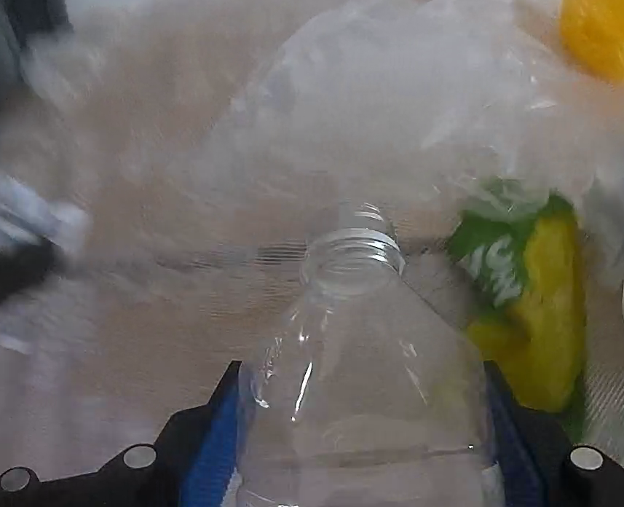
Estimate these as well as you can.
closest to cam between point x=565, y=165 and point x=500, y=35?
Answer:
Point x=565, y=165.
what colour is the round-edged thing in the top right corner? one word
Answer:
yellow
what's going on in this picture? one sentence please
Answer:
a gripper with black and blue fingers is holding a clear, empty-looking plastic bottle with no cap, with clear plastic film and a green and yellow package behind it.
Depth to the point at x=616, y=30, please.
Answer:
195 mm.
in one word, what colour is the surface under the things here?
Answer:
brown
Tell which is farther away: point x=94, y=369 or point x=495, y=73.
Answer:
Point x=495, y=73.
